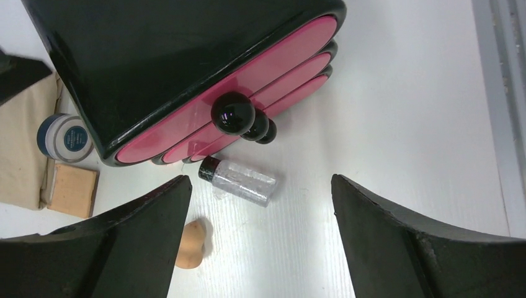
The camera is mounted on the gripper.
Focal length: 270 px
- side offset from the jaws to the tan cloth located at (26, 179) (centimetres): left by 33.2
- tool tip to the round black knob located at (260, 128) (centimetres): 9.3
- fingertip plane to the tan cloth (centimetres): 12.4
